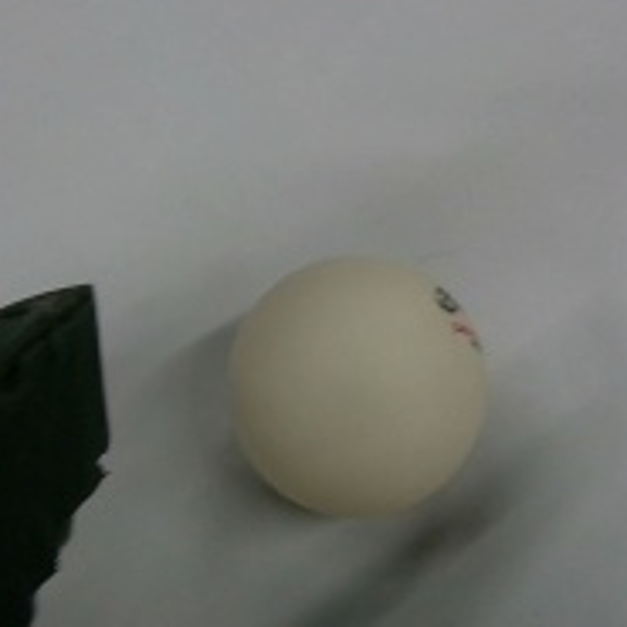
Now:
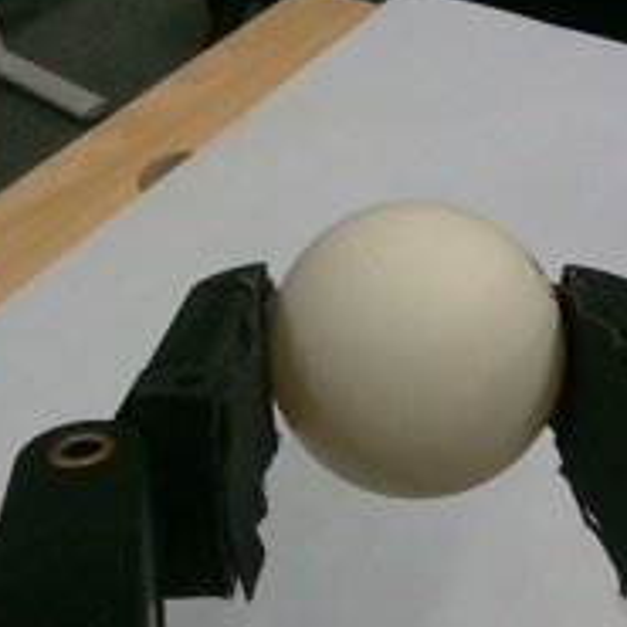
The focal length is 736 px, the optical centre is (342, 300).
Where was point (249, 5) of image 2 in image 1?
out of view
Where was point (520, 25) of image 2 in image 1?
out of view
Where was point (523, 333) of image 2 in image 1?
moved
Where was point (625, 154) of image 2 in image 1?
out of view
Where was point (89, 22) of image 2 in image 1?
out of view
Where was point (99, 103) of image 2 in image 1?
out of view
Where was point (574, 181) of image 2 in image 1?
out of view
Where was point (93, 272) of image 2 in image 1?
out of view
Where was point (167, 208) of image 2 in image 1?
out of view
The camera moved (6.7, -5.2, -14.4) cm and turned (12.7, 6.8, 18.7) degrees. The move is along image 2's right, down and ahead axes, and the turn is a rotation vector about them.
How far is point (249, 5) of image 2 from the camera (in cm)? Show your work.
Same point in image 1: out of view, so can't triangulate
Estimated depth: about 150.6 cm
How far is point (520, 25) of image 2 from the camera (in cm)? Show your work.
Same point in image 1: out of view, so can't triangulate
Estimated depth: about 51.9 cm
